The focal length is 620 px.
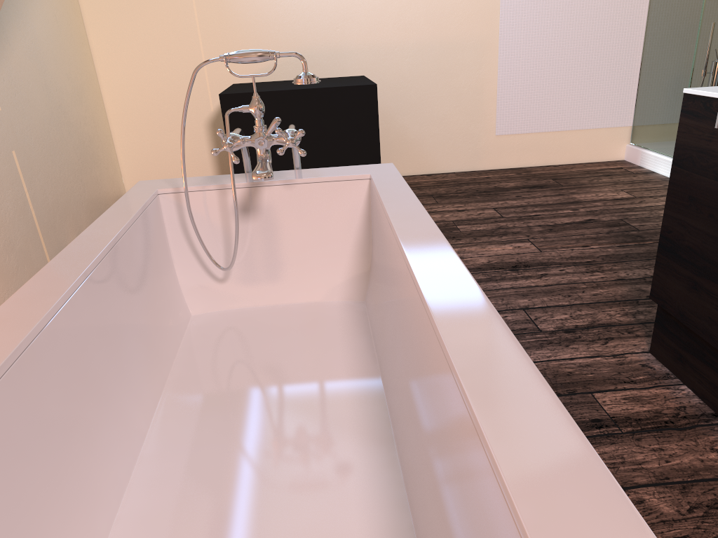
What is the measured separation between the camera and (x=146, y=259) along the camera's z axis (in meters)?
1.61

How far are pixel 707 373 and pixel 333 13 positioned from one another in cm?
355

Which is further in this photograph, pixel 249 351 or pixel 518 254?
pixel 518 254

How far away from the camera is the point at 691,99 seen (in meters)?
1.70

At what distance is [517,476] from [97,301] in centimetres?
94

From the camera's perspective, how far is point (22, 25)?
10.7 feet

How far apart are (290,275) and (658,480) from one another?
1138 millimetres

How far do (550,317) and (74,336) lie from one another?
5.85ft

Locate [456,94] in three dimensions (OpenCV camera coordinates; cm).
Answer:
(73, -148, 461)

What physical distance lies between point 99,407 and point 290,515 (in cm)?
41

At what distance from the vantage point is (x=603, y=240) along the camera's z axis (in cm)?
317

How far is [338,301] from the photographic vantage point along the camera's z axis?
1901mm

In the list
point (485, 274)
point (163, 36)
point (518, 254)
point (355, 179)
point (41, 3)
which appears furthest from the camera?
point (163, 36)

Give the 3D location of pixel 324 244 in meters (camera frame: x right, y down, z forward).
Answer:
(-0.10, -0.15, 1.89)

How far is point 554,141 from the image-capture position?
4.81 meters

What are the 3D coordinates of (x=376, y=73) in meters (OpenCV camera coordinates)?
(0.12, -1.59, 4.50)

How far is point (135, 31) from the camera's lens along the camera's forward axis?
4260 millimetres

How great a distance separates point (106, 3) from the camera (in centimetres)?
418

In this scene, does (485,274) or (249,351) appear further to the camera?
(485,274)

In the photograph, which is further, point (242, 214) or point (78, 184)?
point (78, 184)

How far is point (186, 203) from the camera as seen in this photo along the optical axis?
169 cm

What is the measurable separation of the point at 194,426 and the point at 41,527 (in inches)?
17.8

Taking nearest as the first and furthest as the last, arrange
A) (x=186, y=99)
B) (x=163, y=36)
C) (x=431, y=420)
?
1. (x=431, y=420)
2. (x=186, y=99)
3. (x=163, y=36)
